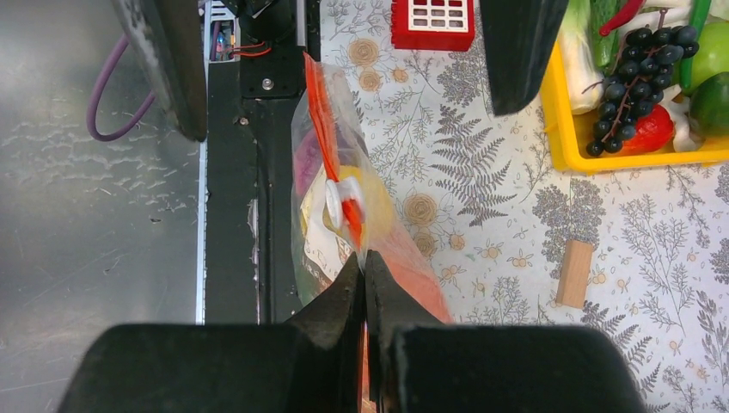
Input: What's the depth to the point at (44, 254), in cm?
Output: about 41.8 centimeters
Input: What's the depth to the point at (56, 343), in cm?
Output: about 40.2 centimeters
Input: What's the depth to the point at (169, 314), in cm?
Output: about 41.1 centimeters
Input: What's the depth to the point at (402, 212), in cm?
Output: about 44.1 centimeters
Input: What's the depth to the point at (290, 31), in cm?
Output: about 46.6 centimeters
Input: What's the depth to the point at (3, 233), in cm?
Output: about 42.1 centimeters
